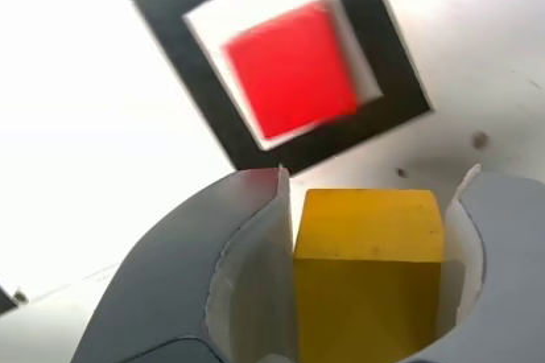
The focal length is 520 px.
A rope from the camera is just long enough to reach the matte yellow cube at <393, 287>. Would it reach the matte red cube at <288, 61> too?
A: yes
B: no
B: no
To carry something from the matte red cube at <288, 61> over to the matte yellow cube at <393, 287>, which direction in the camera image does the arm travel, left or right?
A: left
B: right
B: right
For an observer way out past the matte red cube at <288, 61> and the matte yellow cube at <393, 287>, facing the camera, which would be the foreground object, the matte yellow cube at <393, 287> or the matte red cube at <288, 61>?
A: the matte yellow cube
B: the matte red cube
B: the matte red cube
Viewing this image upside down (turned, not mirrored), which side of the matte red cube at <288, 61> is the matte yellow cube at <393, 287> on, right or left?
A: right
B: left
B: left
